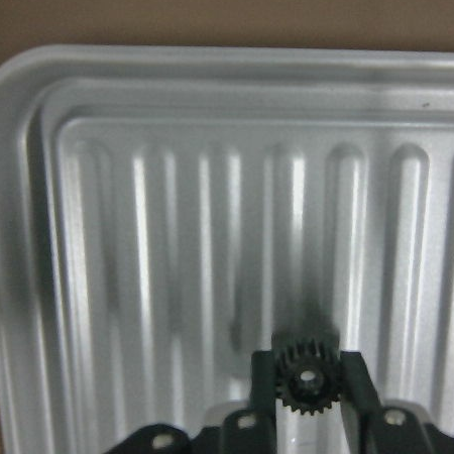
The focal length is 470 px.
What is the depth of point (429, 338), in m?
0.164
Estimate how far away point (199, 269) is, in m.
0.156
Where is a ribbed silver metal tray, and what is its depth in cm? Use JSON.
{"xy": [186, 206], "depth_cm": 15.1}
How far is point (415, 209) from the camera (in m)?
0.155
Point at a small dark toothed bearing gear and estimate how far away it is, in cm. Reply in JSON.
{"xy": [309, 373], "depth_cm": 14.3}
